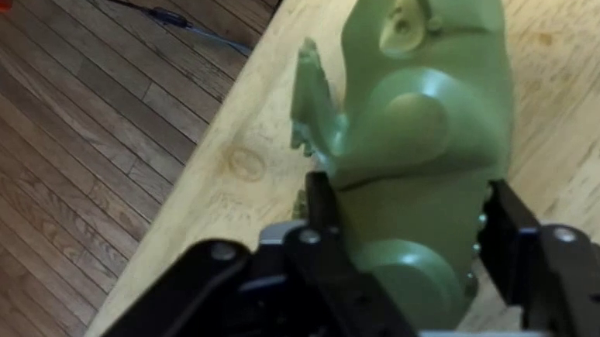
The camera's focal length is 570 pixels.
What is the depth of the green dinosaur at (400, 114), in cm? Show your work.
Physical span ≈ 5.6 cm
Endpoints: (292, 101), (512, 129)
Span in the image = sqrt((512 - 292)^2 + (129 - 101)^2) = 222 px
Depth = focal length * physical span / span in the image = 570 * 5.6 / 222 = 14.4 cm
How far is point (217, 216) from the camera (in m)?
0.212
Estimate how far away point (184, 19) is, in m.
1.126
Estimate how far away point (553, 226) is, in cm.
12.9
